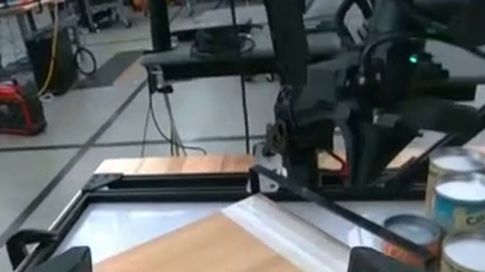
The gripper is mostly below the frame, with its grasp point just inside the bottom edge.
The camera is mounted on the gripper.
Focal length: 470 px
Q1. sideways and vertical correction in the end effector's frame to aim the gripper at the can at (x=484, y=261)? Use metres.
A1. right by 0.264 meters / down by 0.153 meters

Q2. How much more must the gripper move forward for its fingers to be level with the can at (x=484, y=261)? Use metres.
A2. 0.277 meters

